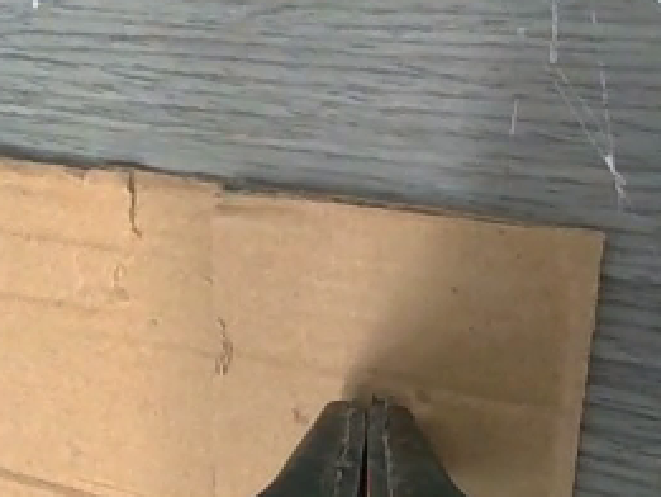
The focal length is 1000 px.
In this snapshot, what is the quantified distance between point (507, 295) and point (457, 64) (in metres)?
0.033

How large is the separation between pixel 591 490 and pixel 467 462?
0.061 ft

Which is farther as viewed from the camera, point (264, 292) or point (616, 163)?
point (264, 292)

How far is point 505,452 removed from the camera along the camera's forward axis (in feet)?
0.471

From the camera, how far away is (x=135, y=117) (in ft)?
0.526

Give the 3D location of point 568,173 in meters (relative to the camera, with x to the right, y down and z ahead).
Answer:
(0.032, -0.010, 0.134)

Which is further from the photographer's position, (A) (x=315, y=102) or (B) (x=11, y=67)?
(B) (x=11, y=67)

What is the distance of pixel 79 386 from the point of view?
0.174 meters

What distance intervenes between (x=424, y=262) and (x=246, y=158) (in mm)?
32

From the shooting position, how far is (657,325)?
0.132 metres

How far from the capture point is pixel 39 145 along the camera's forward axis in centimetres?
16.9

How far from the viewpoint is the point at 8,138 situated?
0.563ft

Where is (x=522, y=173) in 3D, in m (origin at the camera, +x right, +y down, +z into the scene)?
(0.026, -0.010, 0.136)

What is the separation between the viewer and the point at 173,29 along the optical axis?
6.10 inches

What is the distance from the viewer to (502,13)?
5.28 inches

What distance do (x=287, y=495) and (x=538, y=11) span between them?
7.2 centimetres

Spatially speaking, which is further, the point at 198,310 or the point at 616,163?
the point at 198,310

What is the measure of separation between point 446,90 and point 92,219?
0.065 metres

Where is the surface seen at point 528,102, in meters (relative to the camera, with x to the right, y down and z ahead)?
(0.027, -0.020, 0.135)

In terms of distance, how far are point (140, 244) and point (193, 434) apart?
1.29 inches

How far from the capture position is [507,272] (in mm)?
139
